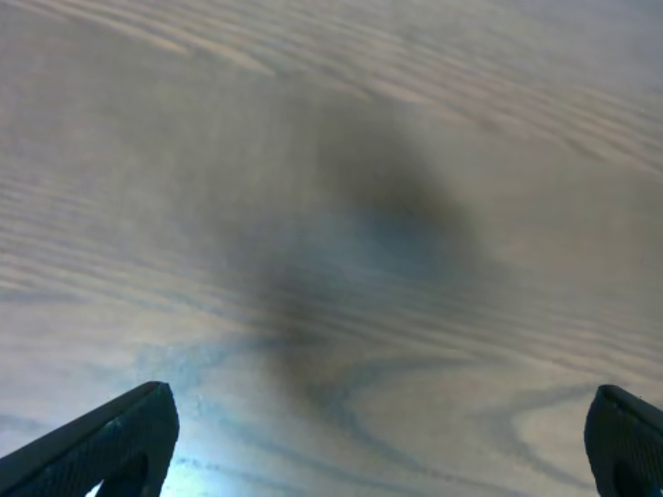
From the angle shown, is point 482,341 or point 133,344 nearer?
point 133,344

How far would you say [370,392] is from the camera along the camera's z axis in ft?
0.901

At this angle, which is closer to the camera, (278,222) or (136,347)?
(136,347)

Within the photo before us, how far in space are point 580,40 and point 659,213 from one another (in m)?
0.177

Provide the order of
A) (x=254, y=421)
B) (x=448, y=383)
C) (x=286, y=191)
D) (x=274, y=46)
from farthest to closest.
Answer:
(x=274, y=46), (x=286, y=191), (x=448, y=383), (x=254, y=421)

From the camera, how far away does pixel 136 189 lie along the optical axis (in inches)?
11.54

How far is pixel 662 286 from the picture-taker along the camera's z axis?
328 mm

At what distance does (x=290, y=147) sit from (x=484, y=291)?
169mm

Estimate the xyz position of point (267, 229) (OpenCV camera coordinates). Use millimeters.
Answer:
(-41, -12, 297)

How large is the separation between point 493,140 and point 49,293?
0.318m

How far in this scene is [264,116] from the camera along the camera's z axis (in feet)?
1.056

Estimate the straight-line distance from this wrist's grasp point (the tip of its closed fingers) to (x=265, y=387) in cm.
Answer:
18.5

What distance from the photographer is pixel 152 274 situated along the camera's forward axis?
278 mm

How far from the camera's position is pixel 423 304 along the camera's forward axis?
0.971 feet

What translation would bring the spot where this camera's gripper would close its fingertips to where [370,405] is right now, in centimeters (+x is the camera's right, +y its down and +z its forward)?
(1.5, 6.2, 17.8)

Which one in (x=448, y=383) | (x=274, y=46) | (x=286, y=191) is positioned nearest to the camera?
(x=448, y=383)

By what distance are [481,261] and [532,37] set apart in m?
0.226

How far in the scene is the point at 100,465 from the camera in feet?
0.248

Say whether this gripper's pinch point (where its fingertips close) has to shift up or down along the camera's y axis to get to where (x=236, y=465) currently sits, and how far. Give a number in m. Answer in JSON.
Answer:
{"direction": "down", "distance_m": 0.087}

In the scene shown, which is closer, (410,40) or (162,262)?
(162,262)

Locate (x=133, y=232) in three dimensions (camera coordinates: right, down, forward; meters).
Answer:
(-0.119, -0.010, 0.285)

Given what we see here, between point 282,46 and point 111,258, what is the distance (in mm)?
195

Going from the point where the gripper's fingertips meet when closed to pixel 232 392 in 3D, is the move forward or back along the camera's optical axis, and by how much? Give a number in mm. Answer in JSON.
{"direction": "forward", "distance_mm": 170}

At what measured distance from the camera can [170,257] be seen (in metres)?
0.283

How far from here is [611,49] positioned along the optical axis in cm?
39.9

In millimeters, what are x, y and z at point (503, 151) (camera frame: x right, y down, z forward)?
(137, -77, 344)

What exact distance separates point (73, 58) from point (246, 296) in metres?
0.198
